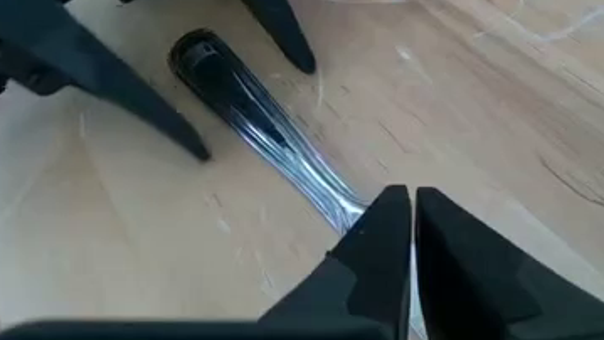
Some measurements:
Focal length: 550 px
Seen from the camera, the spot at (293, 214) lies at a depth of 0.15 metres.
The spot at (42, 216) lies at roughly 0.19 metres from the camera.
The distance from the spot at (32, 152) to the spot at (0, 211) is 0.02 metres.
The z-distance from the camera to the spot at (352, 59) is 0.17 metres.
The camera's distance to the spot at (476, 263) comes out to 0.07 metres.
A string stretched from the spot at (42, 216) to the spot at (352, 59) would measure 0.11 metres.
